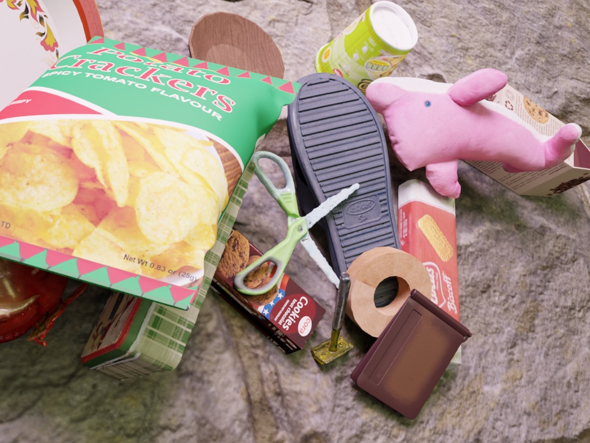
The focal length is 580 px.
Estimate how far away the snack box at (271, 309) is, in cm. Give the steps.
Opposite edges: (222, 254), (311, 334)
True size ≈ 11.9 cm
Apparent size = √((311 - 222)² + (334 - 254)²) = 120 px
Distance = focal length · true size / apparent size = 580 · 11.9 / 120 = 57.5 cm
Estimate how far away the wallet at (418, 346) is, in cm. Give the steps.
Opposite edges: (444, 311), (380, 400)
True size ≈ 11.6 cm
Apparent size = √((444 - 380)² + (400 - 311)²) = 110 px
Distance = focal length · true size / apparent size = 580 · 11.6 / 110 = 61.2 cm
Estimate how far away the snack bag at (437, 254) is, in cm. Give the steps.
Opposite edges: (408, 180), (458, 320)
True size ≈ 17.9 cm
Apparent size = √((458 - 408)² + (320 - 180)²) = 149 px
Distance = focal length · true size / apparent size = 580 · 17.9 / 149 = 69.7 cm
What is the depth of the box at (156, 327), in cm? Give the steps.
Opposite edges: (248, 163), (166, 370)
True size ≈ 19.2 cm
Apparent size = √((248 - 166)² + (370 - 163)²) = 223 px
Distance = focal length · true size / apparent size = 580 · 19.2 / 223 = 49.9 cm
